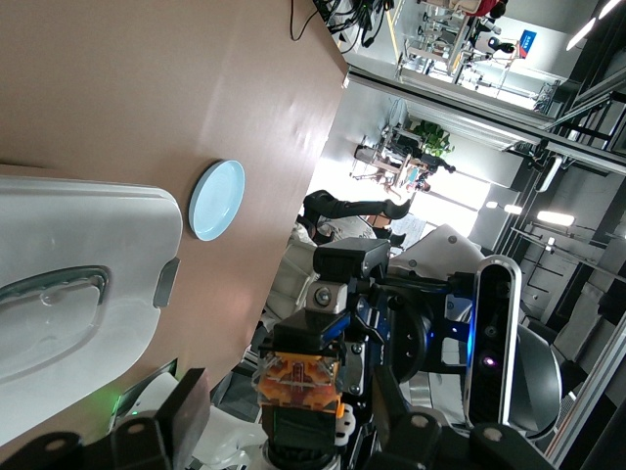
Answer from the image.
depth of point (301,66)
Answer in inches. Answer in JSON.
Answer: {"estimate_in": 39.1}
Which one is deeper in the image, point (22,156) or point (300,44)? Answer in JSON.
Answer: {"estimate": "point (300,44)"}
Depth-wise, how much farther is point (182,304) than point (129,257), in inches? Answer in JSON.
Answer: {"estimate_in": 19.3}
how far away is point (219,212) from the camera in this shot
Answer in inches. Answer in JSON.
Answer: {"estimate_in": 34.5}
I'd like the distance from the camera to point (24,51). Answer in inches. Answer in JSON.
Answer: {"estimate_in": 14.7}
